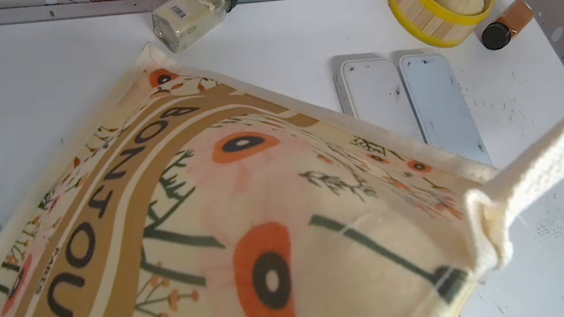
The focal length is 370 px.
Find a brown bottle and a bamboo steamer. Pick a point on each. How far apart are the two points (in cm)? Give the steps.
Brown bottle: pixel (507, 22), depth ≈ 62.7 cm
Bamboo steamer: pixel (440, 6), depth ≈ 55.3 cm
Gap across the image ≈ 13.9 cm
Depth gap = 62.7 − 55.3 = 7.4 cm
Straight-line distance = √(gap across the image² + depth gap²) = √(13.9² + 7.4²) = 15.7 cm
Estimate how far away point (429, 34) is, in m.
0.592
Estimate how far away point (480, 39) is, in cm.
65.4
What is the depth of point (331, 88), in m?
0.515
